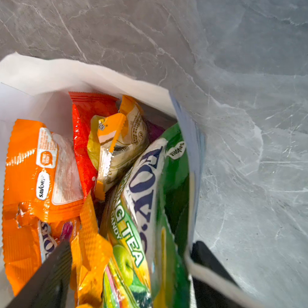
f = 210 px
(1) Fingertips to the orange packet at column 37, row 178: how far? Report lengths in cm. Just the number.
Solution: 10.1
